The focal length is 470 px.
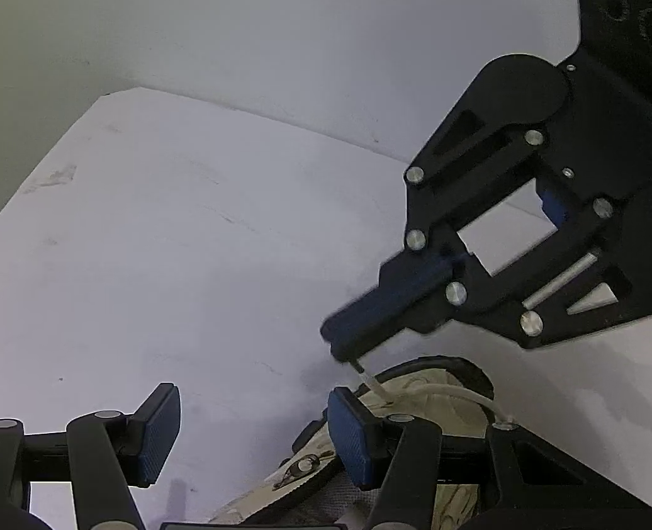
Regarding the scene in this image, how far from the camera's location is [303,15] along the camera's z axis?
0.40 m

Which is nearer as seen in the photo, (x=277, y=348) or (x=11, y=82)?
(x=277, y=348)

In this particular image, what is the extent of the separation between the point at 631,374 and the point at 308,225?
35.6cm

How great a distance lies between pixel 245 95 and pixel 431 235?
0.35 meters

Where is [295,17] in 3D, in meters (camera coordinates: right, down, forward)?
(-0.022, -0.230, 0.399)

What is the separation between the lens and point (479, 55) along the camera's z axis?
0.41 m

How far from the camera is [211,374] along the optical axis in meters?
0.26

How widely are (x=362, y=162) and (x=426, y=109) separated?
86mm

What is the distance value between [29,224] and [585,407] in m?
0.45

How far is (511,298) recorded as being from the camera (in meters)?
0.15

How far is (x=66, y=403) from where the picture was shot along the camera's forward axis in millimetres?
211

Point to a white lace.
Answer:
(450,393)

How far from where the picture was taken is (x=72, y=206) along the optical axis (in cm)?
30.3

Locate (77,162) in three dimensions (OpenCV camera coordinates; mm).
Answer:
(-196, -84, 336)

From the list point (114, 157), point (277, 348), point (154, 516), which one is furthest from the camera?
point (114, 157)

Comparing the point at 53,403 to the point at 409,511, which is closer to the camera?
the point at 409,511

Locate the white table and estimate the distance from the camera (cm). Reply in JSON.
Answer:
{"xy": [157, 267], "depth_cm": 29.3}

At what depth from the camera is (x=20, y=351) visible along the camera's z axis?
21.9 centimetres

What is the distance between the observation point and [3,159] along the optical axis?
0.51 m
